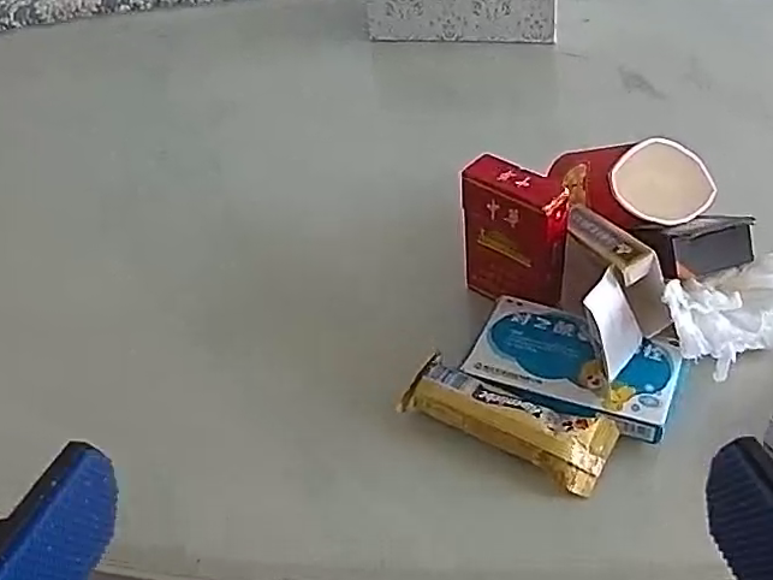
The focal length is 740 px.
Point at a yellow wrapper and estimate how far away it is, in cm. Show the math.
Location: (515, 422)
Edges: (420, 369), (605, 464)
Span in the image = √((605 - 420)² + (464 - 369)²) = 208 px
Real span ≈ 10.8 cm
Distance = focal length × real span / span in the image = 740 × 10.8 / 208 = 38.4 cm
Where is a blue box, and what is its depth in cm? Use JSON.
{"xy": [580, 373], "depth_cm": 37.6}
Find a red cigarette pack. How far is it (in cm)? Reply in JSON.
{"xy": [511, 230], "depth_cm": 40.2}
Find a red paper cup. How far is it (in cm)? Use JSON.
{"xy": [646, 183], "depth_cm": 40.9}
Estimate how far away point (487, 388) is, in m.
0.37
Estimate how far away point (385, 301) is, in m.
0.46
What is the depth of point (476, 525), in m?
0.34
